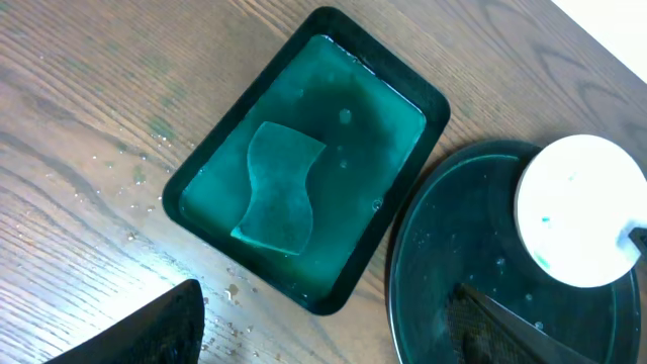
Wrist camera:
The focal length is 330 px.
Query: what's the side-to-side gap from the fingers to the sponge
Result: left: 5.0 cm
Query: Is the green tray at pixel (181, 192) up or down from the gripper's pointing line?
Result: down
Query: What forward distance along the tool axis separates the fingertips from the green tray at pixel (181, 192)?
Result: 19.9 cm
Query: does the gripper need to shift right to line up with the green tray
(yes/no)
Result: no
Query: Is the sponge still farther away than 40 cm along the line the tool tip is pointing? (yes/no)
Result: no
